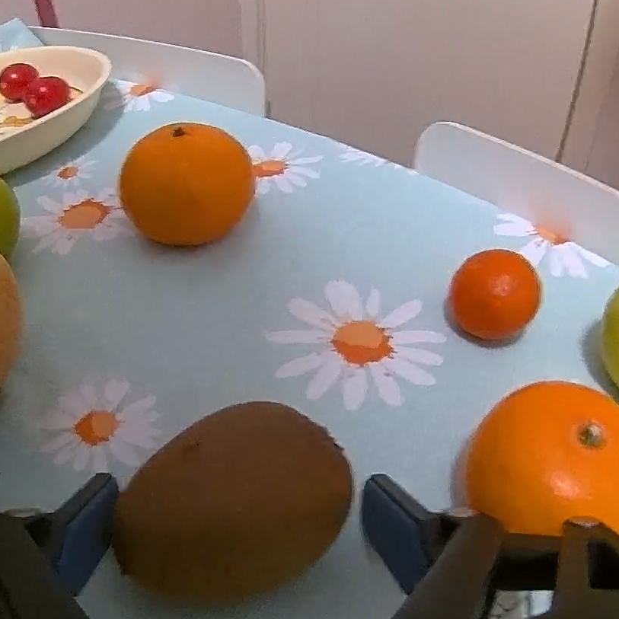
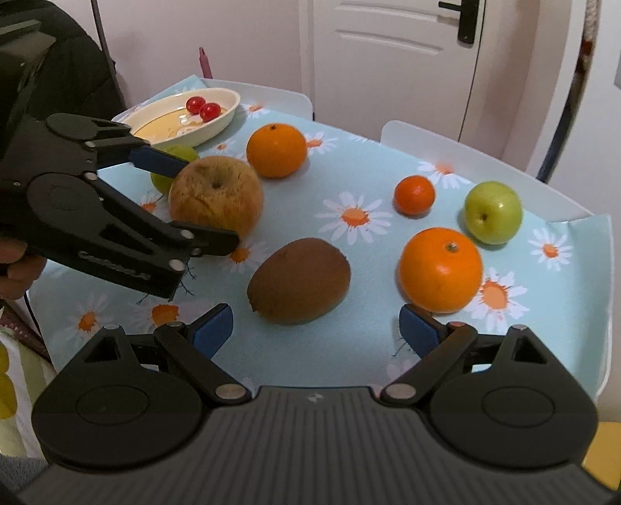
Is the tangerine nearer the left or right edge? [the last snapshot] Right
